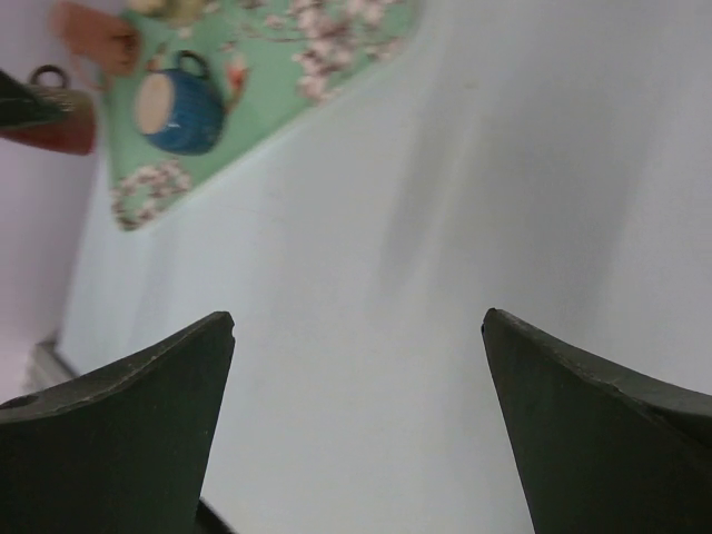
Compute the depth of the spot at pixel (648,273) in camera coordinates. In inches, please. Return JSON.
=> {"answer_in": 9.9}
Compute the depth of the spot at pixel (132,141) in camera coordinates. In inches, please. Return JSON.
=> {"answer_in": 22.3}
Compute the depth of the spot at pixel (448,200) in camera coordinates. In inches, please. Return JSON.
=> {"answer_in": 12.7}
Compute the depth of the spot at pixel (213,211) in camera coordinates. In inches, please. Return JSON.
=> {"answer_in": 18.6}
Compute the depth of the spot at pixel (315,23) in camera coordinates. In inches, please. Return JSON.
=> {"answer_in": 15.9}
